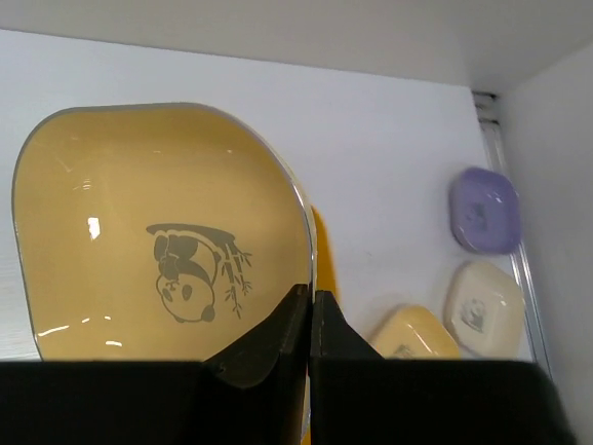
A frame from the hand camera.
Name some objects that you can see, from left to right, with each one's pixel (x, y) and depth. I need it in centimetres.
- yellow small dish: [152, 231]; 18.7 cm
- yellow small dish: [411, 332]; 58.3 cm
- purple small dish: [483, 204]; 69.8 cm
- cream small dish: [484, 306]; 66.0 cm

